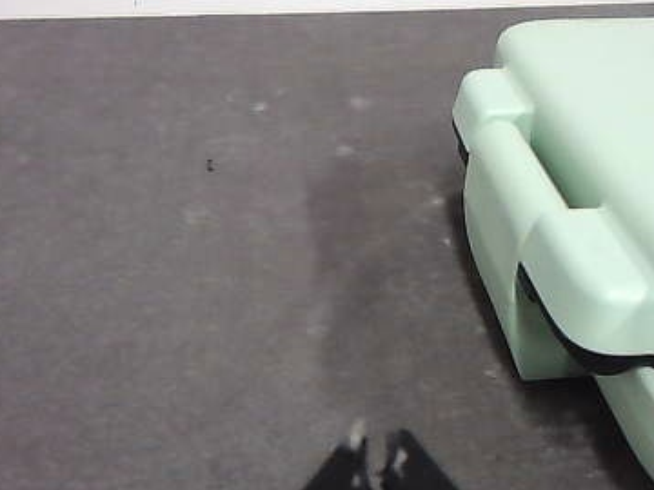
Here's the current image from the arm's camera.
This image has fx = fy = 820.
By how much does the camera's distance to point (40, 313) exceed its distance to point (406, 412)? In centimeters, please. Round it. Just the number. Answer: 6
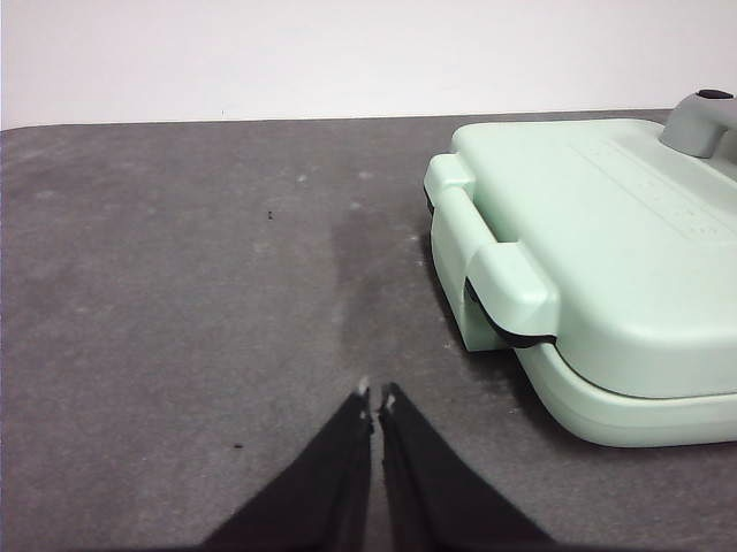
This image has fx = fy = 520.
By how much does the camera's distance to point (380, 390) exceed its distance to point (321, 455)? In centimeters, please. Round it. Just the number. Answer: 19
